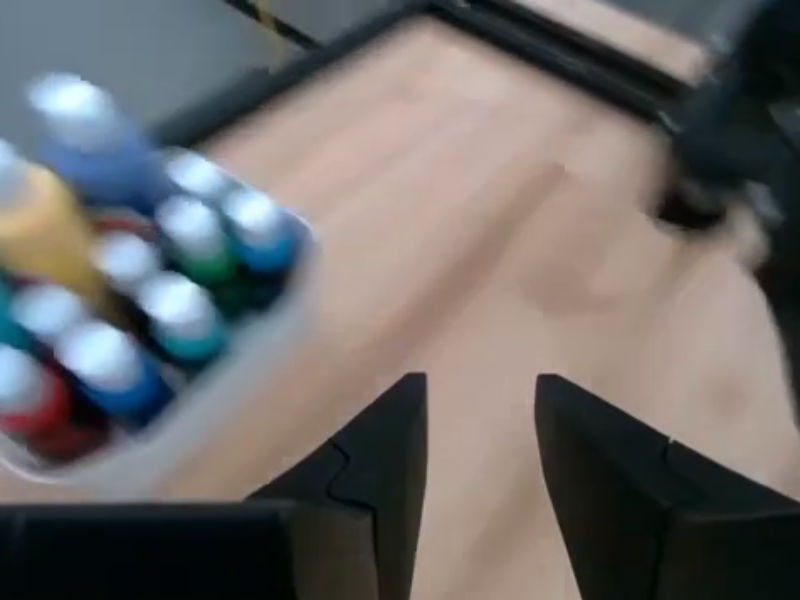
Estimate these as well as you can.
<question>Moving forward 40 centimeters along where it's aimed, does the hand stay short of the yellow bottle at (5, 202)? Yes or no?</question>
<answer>No</answer>
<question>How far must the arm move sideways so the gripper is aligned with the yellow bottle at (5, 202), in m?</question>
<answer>left: 0.210</answer>
